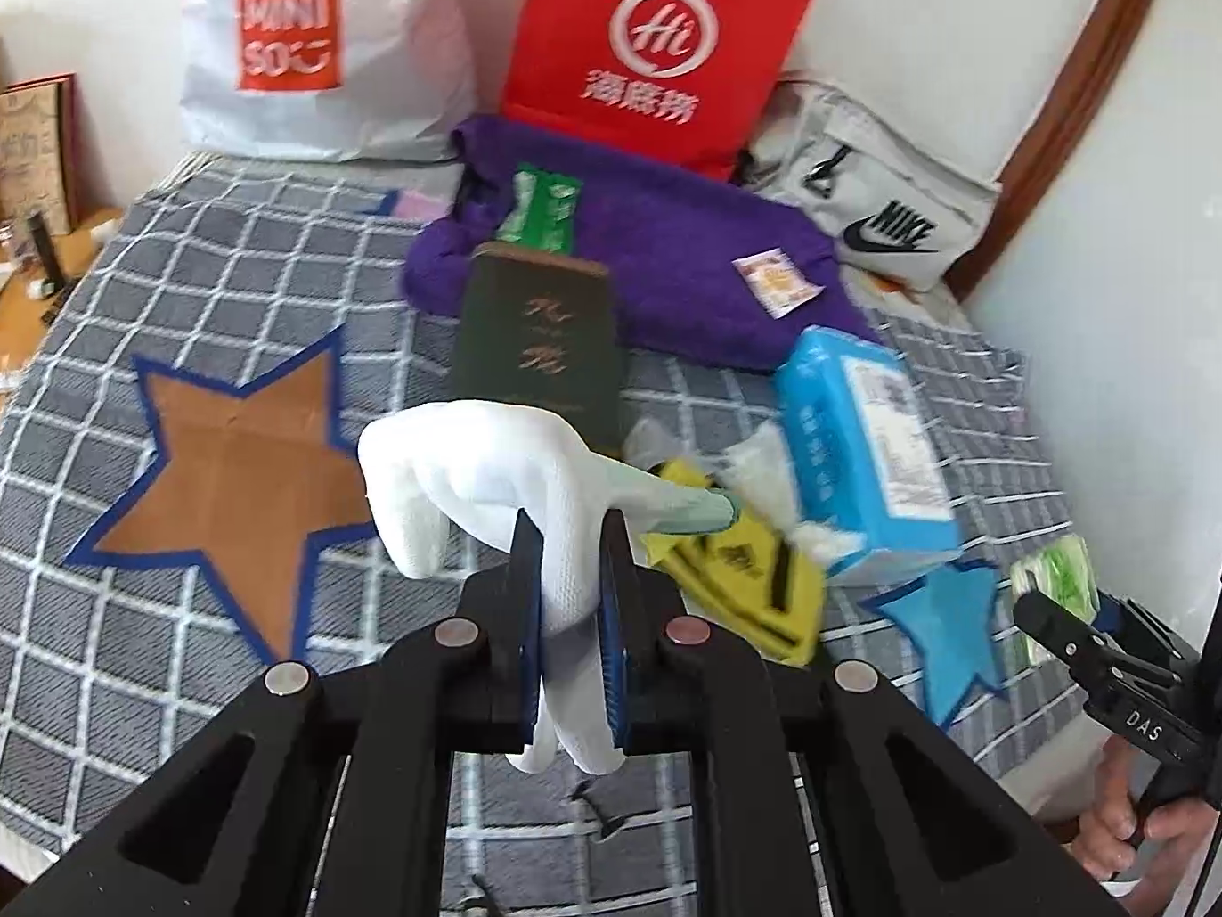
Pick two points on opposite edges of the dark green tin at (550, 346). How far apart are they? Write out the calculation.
Real size ≈ 8.0 cm
Endpoints: (456, 328), (625, 361)
Apparent size = √((625 − 456)² + (361 − 328)²) = 172 px
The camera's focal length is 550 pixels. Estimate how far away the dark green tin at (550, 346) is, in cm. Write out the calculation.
Distance from the camera = focal length × real size ÷ apparent size = 550 × 8.0 ÷ 172 = 25.6 cm
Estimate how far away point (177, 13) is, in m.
0.372
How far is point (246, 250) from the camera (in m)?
0.312
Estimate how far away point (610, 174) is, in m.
0.459
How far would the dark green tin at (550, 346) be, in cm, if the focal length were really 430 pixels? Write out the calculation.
Distance from the camera = focal length × real size ÷ apparent size = 430 × 8.0 ÷ 172 = 20.0 cm
